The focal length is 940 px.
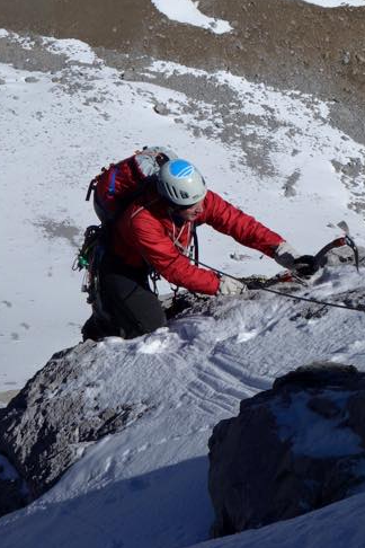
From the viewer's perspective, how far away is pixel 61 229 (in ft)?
60.1

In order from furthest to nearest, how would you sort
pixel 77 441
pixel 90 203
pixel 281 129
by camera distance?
pixel 281 129, pixel 90 203, pixel 77 441

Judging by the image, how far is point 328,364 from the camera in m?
6.35

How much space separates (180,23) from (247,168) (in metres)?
6.70

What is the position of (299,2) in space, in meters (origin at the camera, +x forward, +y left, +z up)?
(26.31, -3.34, 7.79)

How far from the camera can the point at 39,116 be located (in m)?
21.6

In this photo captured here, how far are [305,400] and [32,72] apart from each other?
63.2 ft

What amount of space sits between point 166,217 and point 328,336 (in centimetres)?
182

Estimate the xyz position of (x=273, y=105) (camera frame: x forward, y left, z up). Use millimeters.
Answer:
(23570, -2307, 4290)

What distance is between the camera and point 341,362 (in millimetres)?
7334

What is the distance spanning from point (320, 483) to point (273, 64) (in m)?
21.0

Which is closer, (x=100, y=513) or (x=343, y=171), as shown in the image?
(x=100, y=513)

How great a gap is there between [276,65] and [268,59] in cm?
32

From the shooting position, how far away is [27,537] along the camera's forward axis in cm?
647

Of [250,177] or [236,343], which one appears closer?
[236,343]

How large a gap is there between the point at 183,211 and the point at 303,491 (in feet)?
11.9

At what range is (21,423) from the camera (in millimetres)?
8030

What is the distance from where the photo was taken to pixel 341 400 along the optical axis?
5.61m

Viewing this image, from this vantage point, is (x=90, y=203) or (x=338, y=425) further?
(x=90, y=203)

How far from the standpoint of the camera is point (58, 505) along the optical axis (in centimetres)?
676

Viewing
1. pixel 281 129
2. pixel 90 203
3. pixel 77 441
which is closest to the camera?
pixel 77 441

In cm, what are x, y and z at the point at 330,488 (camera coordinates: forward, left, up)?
(499, -78, -112)

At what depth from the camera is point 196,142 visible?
2146 cm
